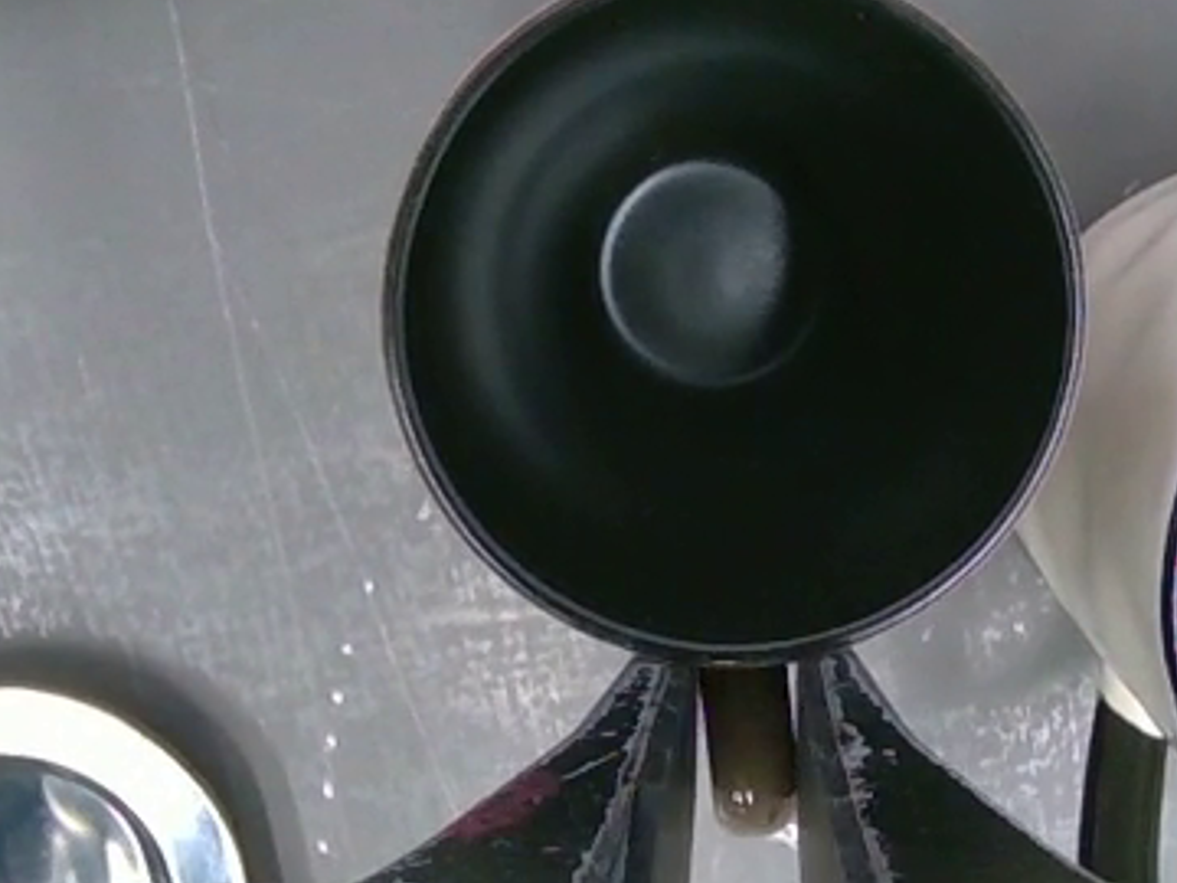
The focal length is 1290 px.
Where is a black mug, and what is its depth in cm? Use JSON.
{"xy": [733, 305], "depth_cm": 15.9}
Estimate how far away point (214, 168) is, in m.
0.195
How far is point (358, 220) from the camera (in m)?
0.199
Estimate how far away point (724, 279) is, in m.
0.157
